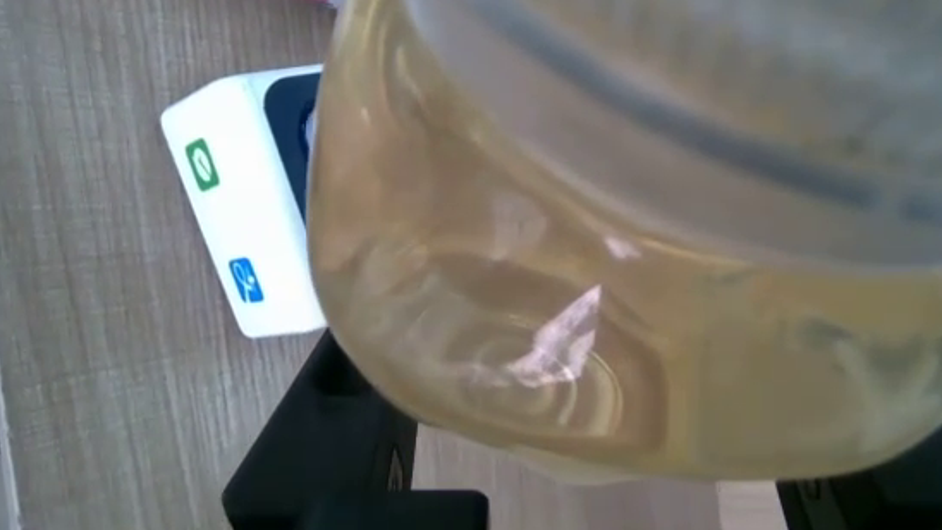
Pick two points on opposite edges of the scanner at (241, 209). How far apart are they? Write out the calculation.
Real size ≈ 9.8 cm
Opposite edges: (240, 74), (243, 333)
Size in the image = √((243 − 240)² + (333 − 74)²) = 259 px
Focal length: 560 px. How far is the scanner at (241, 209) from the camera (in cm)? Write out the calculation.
Depth = focal length × real size ÷ size in the image = 560 × 9.8 ÷ 259 = 21.2 cm
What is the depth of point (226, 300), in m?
0.225
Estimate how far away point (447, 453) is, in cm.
29.9
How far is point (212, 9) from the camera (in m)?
0.233
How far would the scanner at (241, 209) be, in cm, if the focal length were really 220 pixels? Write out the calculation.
Depth = focal length × real size ÷ size in the image = 220 × 9.8 ÷ 259 = 8.3 cm
